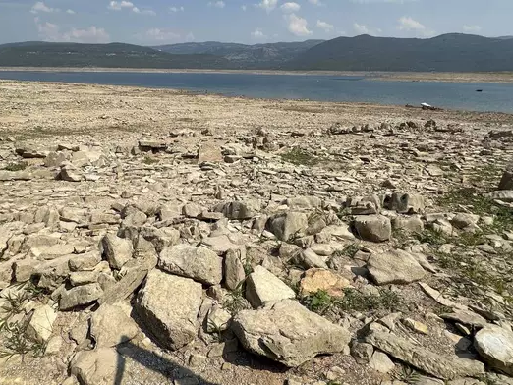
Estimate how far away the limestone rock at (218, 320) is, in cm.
414.8
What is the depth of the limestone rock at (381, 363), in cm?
367.4
